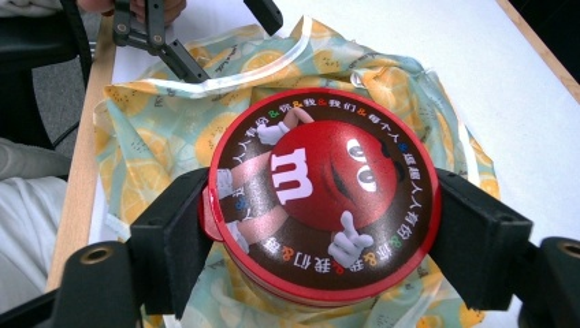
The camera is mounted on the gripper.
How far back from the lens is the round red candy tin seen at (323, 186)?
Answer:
~0.082 m
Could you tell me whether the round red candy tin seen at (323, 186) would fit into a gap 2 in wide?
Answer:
No
